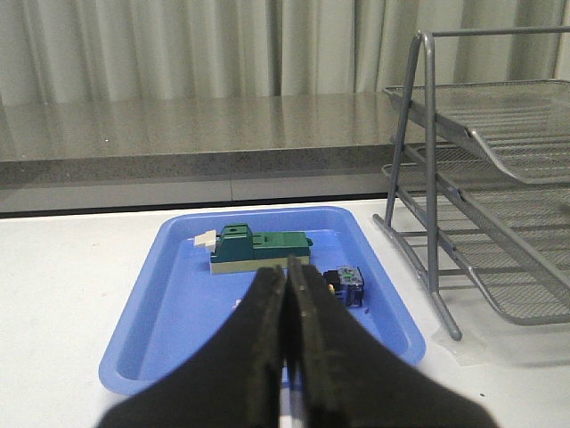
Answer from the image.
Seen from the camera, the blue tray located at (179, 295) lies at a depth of 48 cm.
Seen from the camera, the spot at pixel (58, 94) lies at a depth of 117 cm.
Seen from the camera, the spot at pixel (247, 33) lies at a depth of 115 cm.
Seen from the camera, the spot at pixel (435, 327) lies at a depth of 42 cm.
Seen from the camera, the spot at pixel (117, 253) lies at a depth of 58 cm.
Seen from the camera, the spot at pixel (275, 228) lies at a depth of 62 cm.
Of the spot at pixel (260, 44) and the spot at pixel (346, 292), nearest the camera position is the spot at pixel (346, 292).
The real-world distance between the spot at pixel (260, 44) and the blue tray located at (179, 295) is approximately 82 cm.
